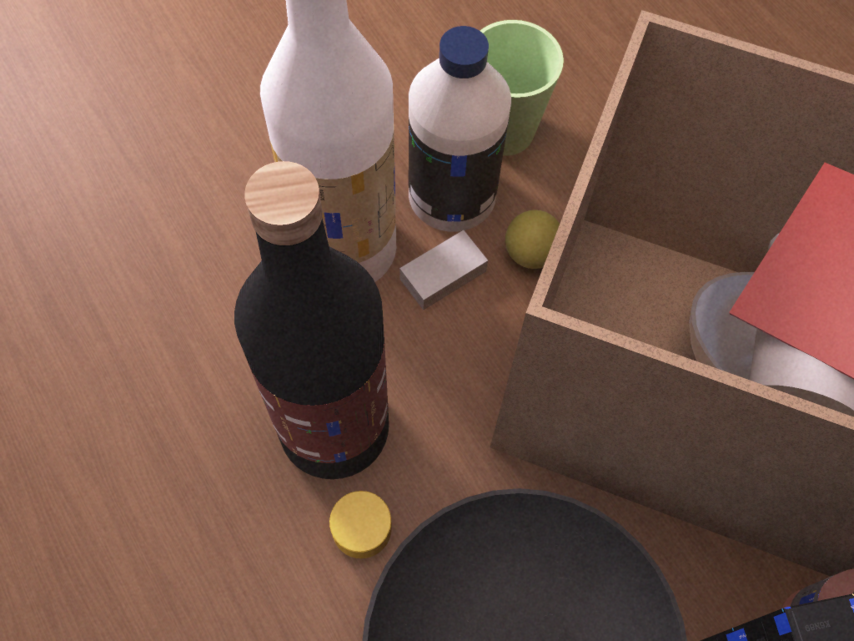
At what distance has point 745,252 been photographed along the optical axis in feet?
2.259

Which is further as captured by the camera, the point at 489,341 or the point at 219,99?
the point at 219,99

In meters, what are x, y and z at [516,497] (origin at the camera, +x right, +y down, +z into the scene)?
(0.056, 0.110, 0.598)

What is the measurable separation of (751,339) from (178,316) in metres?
0.407

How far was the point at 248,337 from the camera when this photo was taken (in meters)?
0.475

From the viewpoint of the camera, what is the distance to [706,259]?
0.714m

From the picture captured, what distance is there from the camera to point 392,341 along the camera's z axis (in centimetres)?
68.9

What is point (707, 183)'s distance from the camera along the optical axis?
0.636 meters

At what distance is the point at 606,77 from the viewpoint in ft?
2.591

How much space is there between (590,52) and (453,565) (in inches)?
17.32

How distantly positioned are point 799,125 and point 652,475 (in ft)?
0.734

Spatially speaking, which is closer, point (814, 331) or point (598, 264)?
point (814, 331)

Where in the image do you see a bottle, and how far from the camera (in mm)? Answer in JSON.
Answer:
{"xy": [312, 330], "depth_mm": 455}

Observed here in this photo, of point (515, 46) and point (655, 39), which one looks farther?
point (515, 46)

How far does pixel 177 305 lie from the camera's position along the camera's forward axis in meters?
0.698

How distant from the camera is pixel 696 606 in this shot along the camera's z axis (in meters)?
0.617

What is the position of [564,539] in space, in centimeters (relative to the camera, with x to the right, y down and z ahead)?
(8.7, 13.9, 61.2)

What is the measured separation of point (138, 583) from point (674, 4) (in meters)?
0.627

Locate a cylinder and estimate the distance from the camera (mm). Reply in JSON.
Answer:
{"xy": [360, 524], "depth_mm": 612}
